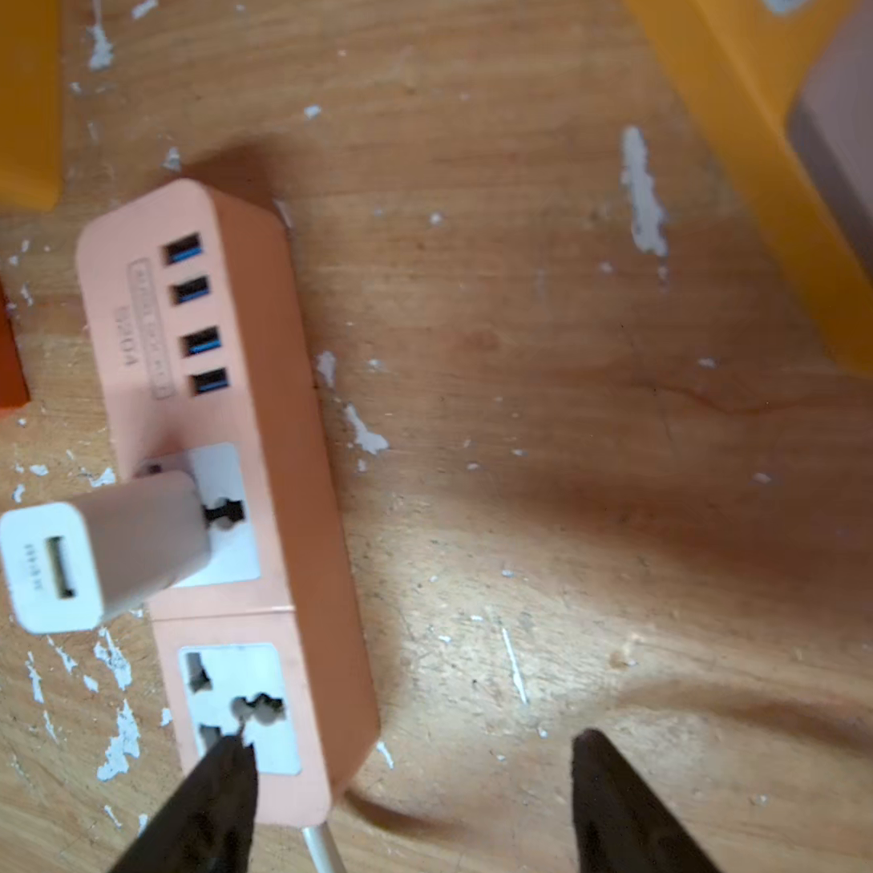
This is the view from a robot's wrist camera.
In the photo, the plug at (91, 551) is found to the left of the gripper.
To be level with the plug at (91, 551), the gripper must still advance 2.9 centimetres.
Aiming the end effector at the plug at (91, 551) requires, in the camera image, a move up.
